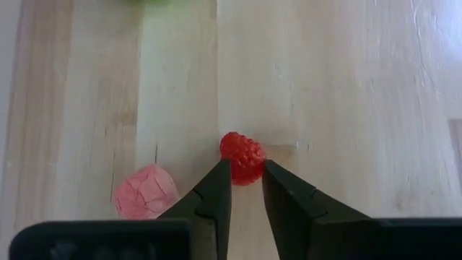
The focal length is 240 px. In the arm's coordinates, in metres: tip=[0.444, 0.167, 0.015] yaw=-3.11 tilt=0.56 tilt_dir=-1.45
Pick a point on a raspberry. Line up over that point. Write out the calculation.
Raspberry: at (241, 150)
Spot straight below the gripper: (251, 169)
Offset right in the picture ≈ -0.005 m
Offset up in the picture ≈ 0.008 m
Picture right, in the arm's axes = (cos(yaw), sin(yaw)) = (cos(-3.11), sin(-3.11)) = (-1.000, -0.032)
Picture up, in the arm's axes = (-sin(yaw), cos(yaw)) = (0.032, -1.000)
Move = offset right × picture right + offset up × picture up = -0.005 × (-1.000, -0.032) + 0.008 × (0.032, -1.000) = (0.005, -0.008) m
New position = tip + move = (0.444, 0.167) + (0.005, -0.008) = (0.449, 0.159) m
Distance to move = √(0.005² + (-0.008)²) = 0.009 m
Lined up before the move (within 0.02 m)? 0.009 < 0.02, so yes
